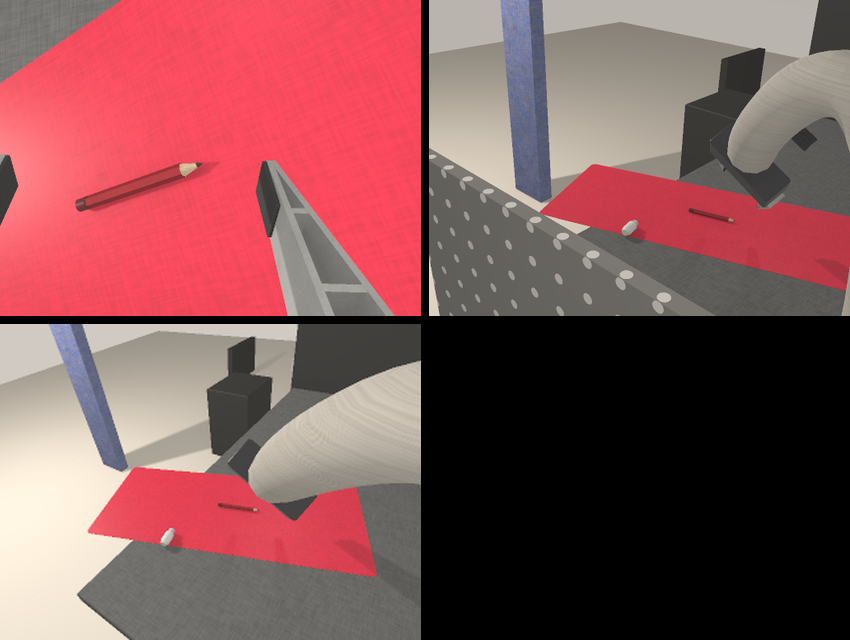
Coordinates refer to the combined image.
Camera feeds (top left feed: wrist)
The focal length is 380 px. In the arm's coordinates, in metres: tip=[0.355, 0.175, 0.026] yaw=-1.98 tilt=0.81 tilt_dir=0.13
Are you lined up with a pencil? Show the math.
Pencil: at (136, 186)
Going straight down, the gripper lands at: (217, 165)
Offset right in the image ≈ -0.052 m
Offset up in the image ≈ -0.016 m
Image right, in the arm's axes = (cos(yaw), sin(yaw)) = (cos(-1.98), sin(-1.98)) = (-0.398, -0.917)
Image up, in the arm's axes = (-sin(yaw), cos(yaw)) = (0.917, -0.398)
Move = offset right × image right + offset up × image up = -0.052 × (-0.398, -0.917) + (-0.016) × (0.917, -0.398) = (0.006, 0.054) m
Goal = tip + move = (0.355, 0.175) + (0.006, 0.054) = (0.361, 0.229) m
Distance to move = √(0.006² + 0.054²) = 0.054 m
Lined up (within 0.02 m)? 0.054 ≥ 0.02, so no
